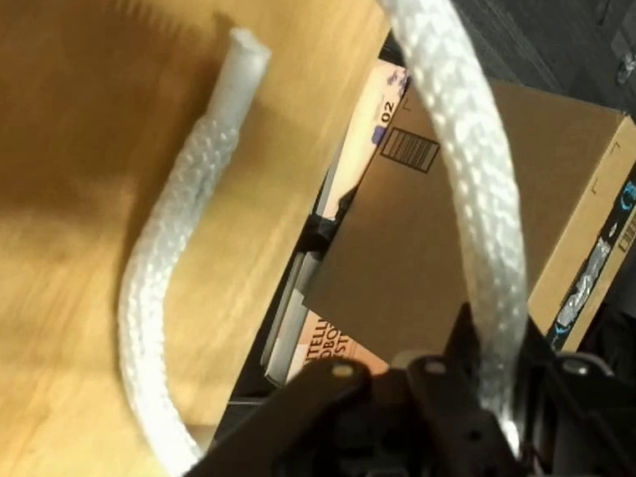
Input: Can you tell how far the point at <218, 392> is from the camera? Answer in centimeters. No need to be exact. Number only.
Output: 25
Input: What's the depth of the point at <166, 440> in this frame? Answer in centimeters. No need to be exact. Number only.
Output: 23
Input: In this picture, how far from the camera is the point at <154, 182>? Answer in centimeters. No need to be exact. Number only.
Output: 20
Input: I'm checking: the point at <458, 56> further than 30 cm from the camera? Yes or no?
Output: no
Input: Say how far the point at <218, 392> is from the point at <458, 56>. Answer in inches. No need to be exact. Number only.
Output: 7
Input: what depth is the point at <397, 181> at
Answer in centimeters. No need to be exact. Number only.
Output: 72
